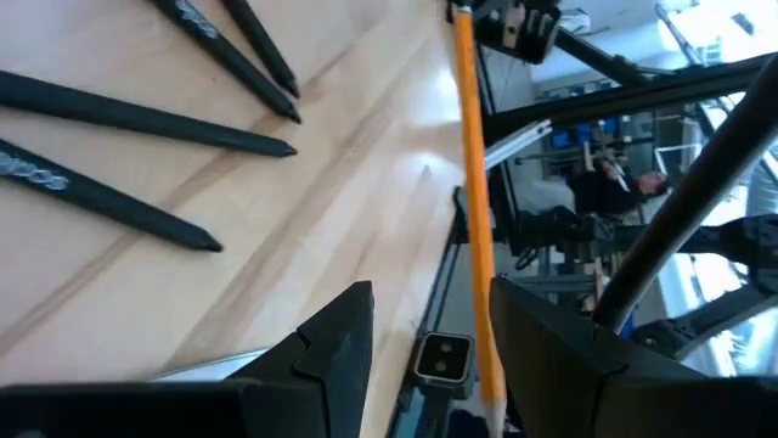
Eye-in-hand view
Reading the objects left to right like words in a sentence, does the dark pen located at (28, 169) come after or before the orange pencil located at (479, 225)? Before
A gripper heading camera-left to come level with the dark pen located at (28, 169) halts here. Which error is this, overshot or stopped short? Stopped short
